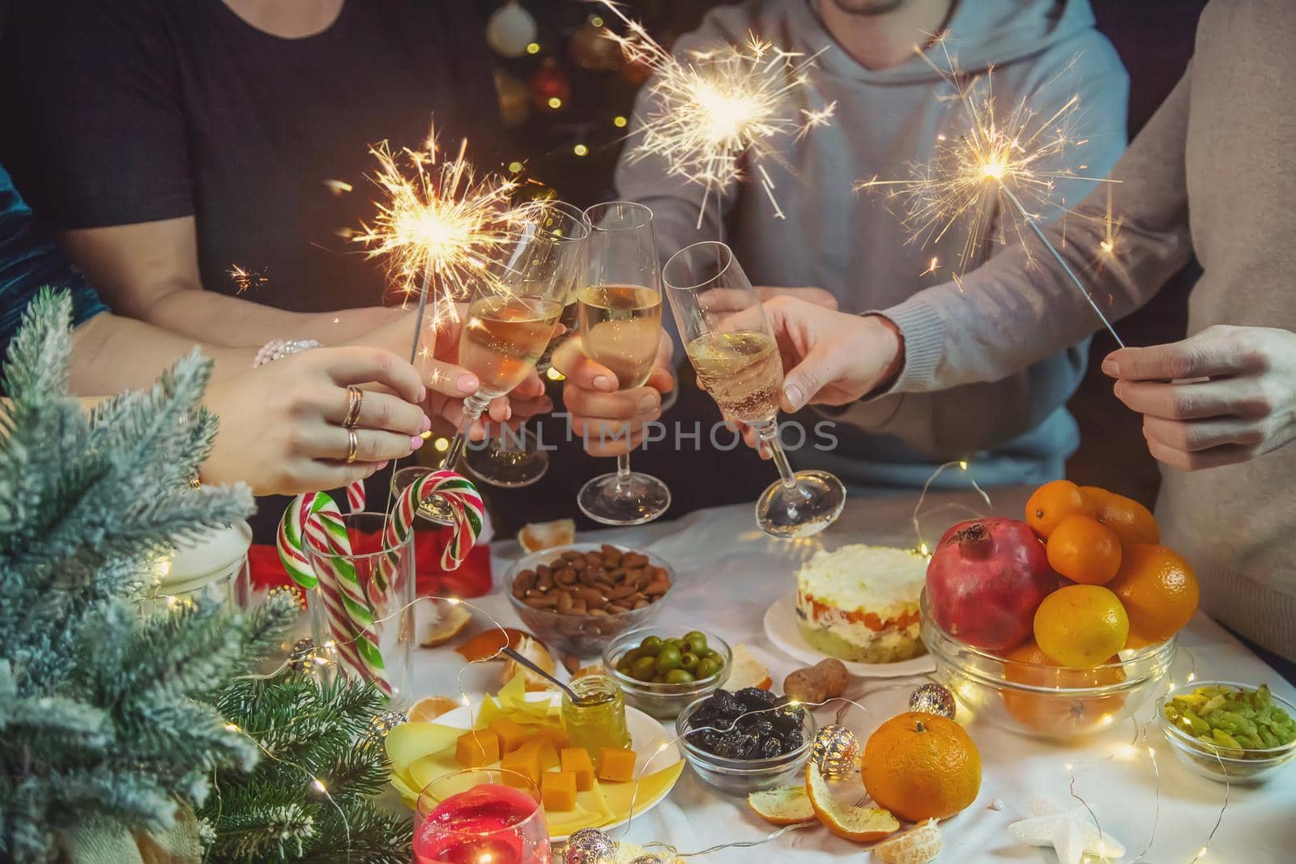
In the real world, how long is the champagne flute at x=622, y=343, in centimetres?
22.4 cm
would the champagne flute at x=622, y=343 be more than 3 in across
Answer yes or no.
no
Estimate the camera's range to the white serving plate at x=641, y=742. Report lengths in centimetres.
100.2 cm
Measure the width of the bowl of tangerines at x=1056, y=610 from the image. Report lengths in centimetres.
18.0 cm
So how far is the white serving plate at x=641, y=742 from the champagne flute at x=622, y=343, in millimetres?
273 mm
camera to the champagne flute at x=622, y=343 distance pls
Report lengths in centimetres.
106.0 cm
